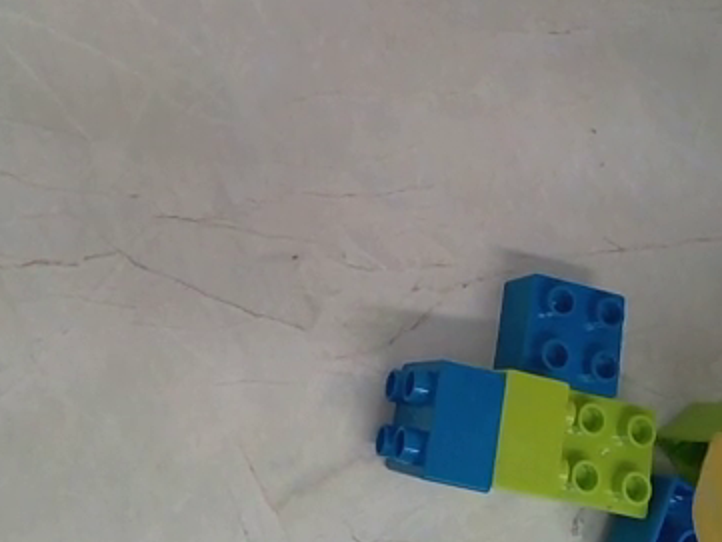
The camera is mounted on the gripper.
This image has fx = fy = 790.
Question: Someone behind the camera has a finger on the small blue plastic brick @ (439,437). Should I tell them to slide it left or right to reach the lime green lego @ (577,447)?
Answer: right

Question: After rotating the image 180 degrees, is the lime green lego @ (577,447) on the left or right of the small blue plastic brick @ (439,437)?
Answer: left

